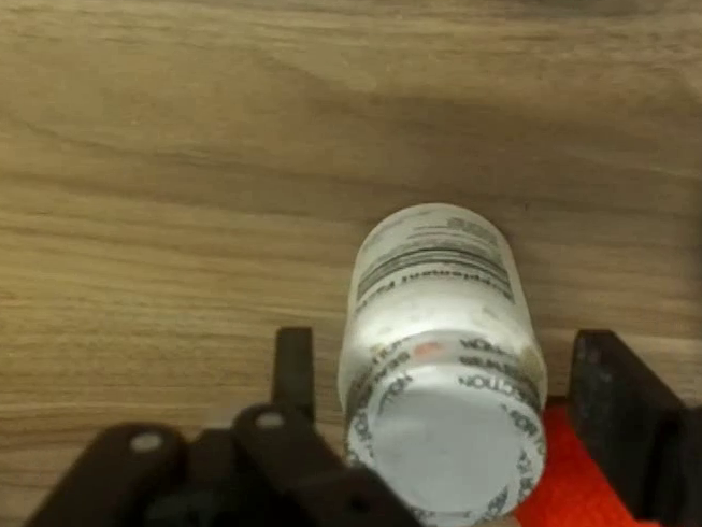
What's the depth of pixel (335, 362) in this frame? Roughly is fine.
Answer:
about 0.25 metres
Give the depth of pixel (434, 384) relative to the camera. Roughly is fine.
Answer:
about 0.15 metres
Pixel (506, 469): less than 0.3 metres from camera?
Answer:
yes
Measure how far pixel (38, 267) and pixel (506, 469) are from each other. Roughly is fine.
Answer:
about 0.16 metres
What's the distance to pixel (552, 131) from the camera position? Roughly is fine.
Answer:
about 0.21 metres
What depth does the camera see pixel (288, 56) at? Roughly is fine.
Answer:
about 0.21 metres
